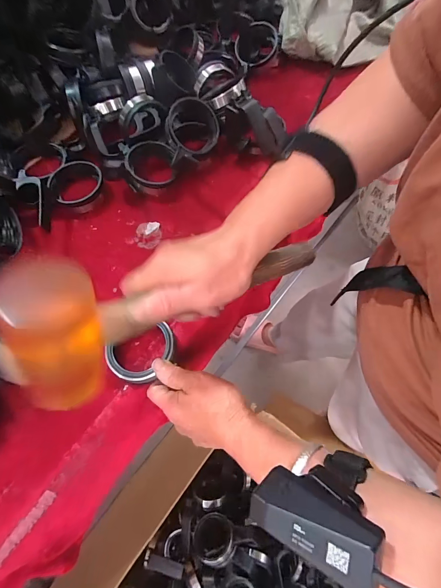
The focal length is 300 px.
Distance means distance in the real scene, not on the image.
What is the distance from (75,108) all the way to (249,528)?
746 millimetres

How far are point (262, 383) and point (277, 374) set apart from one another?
61 millimetres

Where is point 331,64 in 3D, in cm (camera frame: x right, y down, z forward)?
(19.3, -39.8, 52.3)

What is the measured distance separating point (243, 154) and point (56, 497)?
18.14 inches

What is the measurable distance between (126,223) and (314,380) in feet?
2.811

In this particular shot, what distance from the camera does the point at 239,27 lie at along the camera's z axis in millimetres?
523

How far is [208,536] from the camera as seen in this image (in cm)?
55.4

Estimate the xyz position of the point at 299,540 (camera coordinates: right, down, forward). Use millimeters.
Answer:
(44, 137, 168)

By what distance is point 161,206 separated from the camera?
1.345 ft

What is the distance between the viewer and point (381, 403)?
281mm

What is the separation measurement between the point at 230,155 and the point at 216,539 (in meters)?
0.662

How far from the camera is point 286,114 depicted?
21.78 inches

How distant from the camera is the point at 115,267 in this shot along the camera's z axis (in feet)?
1.217

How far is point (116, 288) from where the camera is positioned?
36.1cm

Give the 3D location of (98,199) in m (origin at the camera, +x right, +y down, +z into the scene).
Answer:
(-0.164, -0.126, 0.404)

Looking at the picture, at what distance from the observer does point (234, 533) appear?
0.552m

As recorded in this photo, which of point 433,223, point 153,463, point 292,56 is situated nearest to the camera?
point 433,223

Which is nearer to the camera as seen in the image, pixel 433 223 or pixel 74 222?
pixel 433 223

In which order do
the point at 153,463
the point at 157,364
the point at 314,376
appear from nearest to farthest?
the point at 157,364, the point at 153,463, the point at 314,376

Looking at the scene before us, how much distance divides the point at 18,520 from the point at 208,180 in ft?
1.414

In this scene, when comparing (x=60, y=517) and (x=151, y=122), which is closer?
(x=60, y=517)

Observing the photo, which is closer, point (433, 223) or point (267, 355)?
point (433, 223)

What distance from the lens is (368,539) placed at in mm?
155
